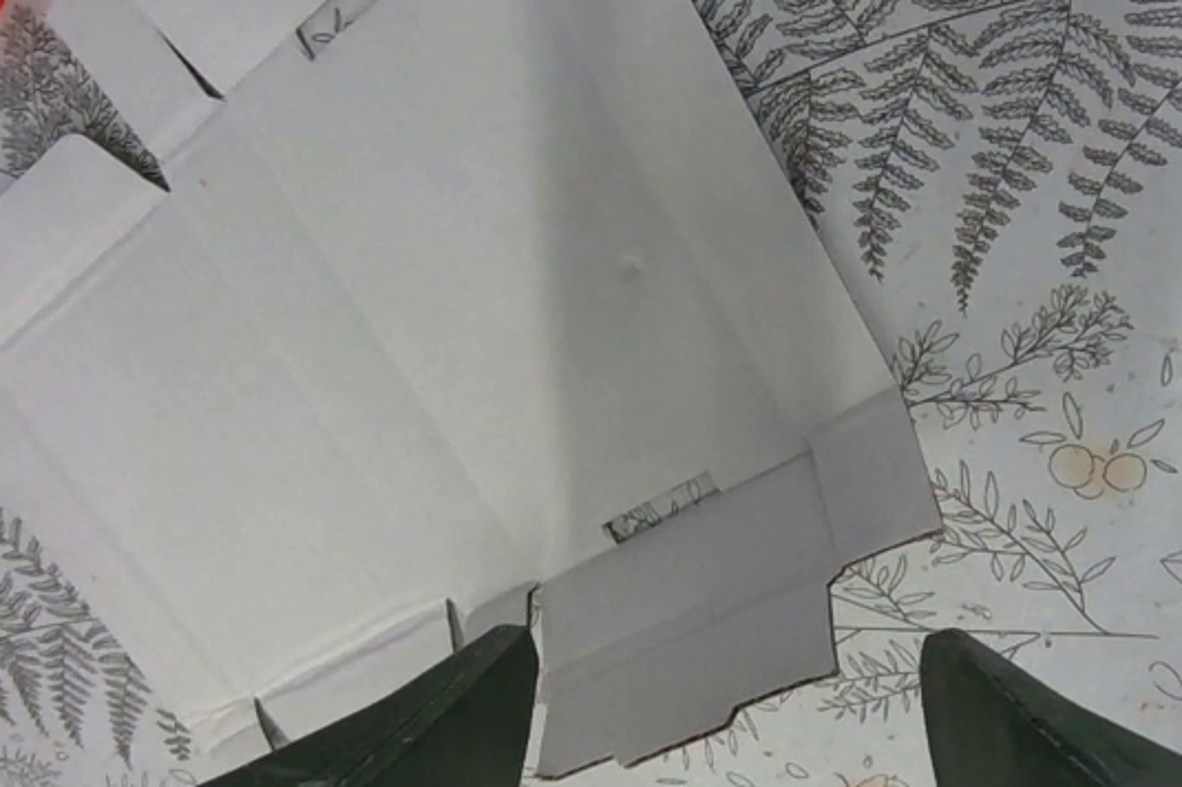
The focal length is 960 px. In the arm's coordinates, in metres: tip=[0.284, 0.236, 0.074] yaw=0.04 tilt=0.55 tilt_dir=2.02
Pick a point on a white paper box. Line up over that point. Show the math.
White paper box: pixel (465, 315)
Spot straight below the gripper: (798, 518)
Gap right in the picture: about -0.077 m
Gap up in the picture: about 0.040 m
Picture right, in the arm's axes = (cos(yaw), sin(yaw)) = (cos(0.04), sin(0.04)) = (0.999, 0.040)
Picture up, in the arm's axes = (-sin(yaw), cos(yaw)) = (-0.040, 0.999)
Move = gap right * picture right + gap up * picture up = -0.077 * (0.999, 0.040) + 0.040 * (-0.040, 0.999) = (-0.079, 0.037) m
New position = tip + move = (0.284, 0.236) + (-0.079, 0.037) = (0.205, 0.273) m
Distance to move = sqrt((-0.079)^2 + 0.037^2) = 0.087 m
Already lined up (within 0.02 m)? 0.087 >= 0.02, so no
